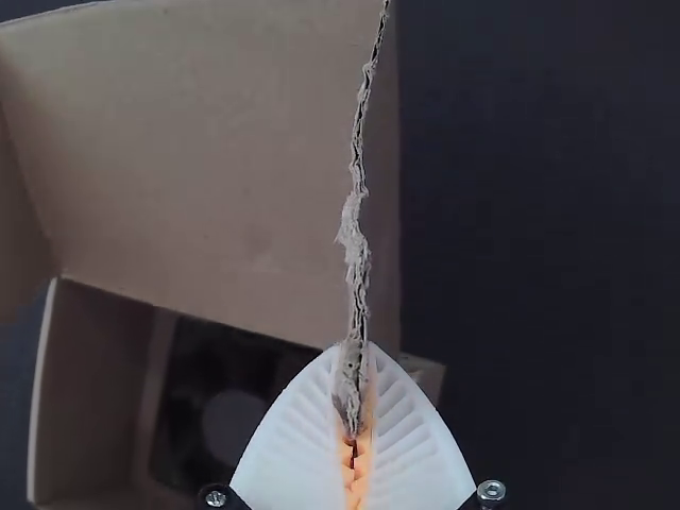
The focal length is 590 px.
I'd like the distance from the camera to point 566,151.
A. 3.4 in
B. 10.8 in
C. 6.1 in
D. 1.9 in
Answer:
B.
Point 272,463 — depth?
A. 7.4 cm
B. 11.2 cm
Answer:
B.
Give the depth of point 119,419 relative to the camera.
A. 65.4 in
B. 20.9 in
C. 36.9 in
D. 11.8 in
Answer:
D.
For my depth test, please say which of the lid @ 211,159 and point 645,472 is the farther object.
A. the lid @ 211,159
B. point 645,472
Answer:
B.
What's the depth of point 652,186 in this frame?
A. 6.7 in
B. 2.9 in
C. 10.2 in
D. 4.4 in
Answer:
C.
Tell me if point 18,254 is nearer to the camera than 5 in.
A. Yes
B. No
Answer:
B.
